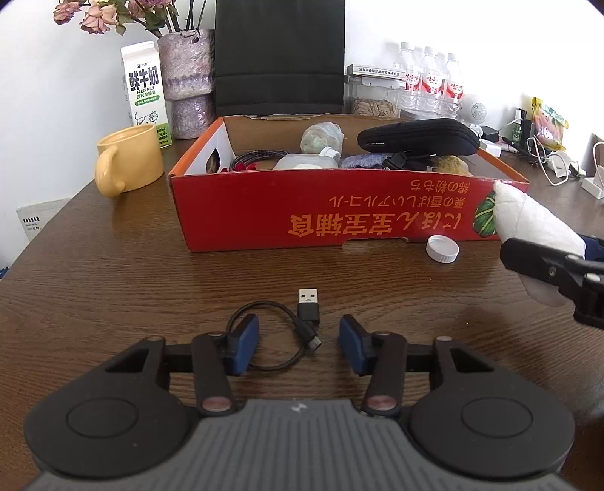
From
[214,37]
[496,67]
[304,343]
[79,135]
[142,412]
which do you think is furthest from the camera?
[79,135]

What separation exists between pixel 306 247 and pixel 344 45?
1.418 ft

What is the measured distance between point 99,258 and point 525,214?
0.340 metres

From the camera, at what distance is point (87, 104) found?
52.4 centimetres

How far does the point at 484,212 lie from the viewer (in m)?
0.219

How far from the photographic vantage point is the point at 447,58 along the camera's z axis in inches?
19.33

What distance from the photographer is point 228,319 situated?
0.566 feet

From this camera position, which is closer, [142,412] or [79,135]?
[142,412]

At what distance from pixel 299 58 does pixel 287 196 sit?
16.08 inches

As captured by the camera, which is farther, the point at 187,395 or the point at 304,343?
the point at 304,343

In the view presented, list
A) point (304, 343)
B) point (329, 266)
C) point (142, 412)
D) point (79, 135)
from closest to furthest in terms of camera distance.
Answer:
point (142, 412) → point (304, 343) → point (329, 266) → point (79, 135)

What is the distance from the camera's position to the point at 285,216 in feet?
0.684

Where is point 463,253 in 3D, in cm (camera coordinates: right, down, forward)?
(14.8, 0.1, 22.6)

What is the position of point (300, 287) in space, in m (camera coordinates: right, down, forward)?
(0.000, 0.025, 0.196)

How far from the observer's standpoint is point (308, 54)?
436 millimetres

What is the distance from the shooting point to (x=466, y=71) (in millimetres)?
523

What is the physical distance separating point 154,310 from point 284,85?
18.66 inches

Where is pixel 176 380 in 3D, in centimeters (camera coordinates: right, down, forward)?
(-6.9, 7.2, 13.5)

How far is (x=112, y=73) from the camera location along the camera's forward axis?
487 mm

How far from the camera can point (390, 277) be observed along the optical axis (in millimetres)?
204

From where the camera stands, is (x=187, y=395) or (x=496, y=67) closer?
(x=187, y=395)

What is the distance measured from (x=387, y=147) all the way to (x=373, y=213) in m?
0.110

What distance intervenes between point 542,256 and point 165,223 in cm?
31.0
